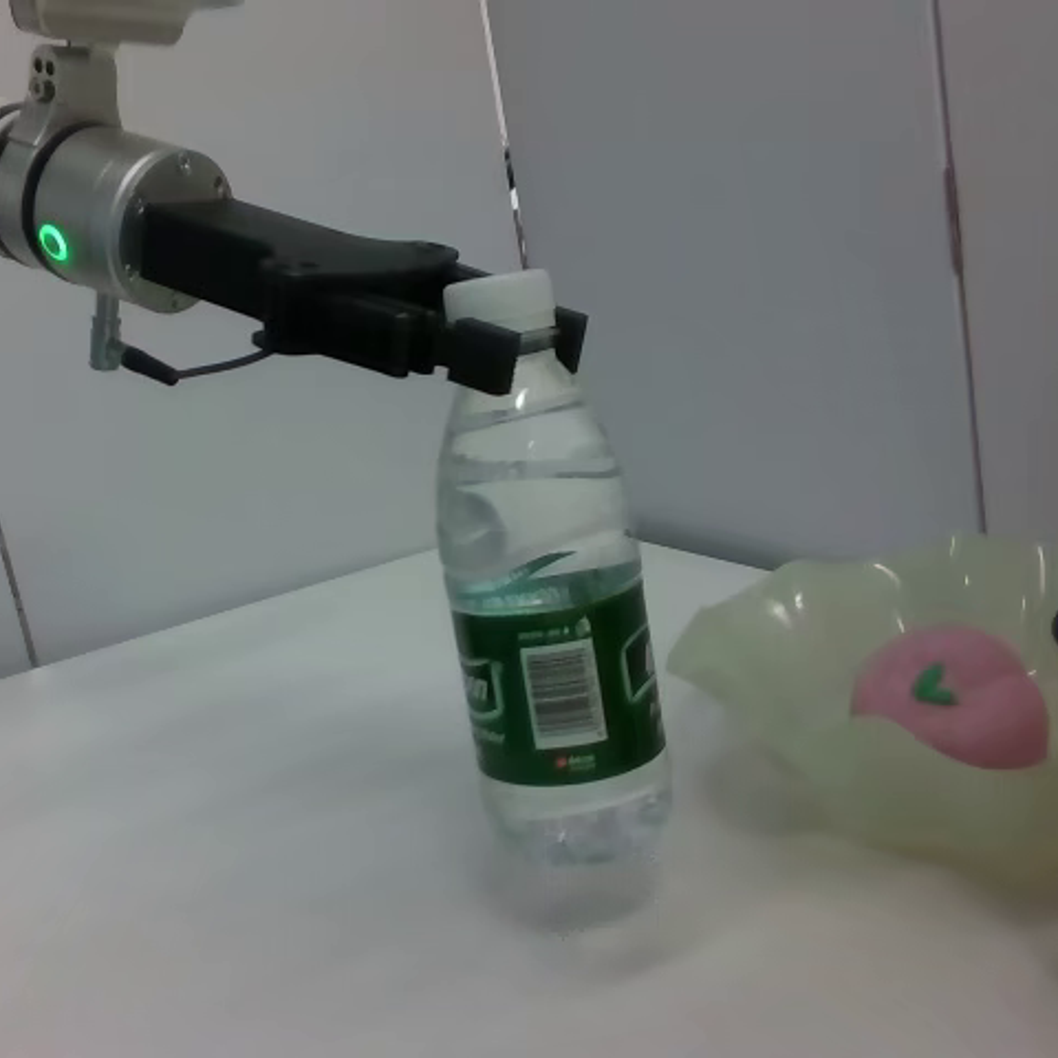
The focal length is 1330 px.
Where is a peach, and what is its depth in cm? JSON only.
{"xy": [951, 686], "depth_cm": 46.4}
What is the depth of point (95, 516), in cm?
88.1
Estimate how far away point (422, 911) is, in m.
0.47
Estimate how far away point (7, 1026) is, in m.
0.45
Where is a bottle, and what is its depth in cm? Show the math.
Pixel: (549, 664)
Opposite edges: (461, 653), (646, 622)
Span in pixels = sqrt((646 - 461)^2 + (653 - 622)^2) = 188 px
Real span: about 5.7 cm
Depth = focal length * real span / span in pixels = 1330 * 5.7 / 188 = 40.3 cm
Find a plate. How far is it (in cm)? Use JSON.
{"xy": [783, 682], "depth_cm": 53.4}
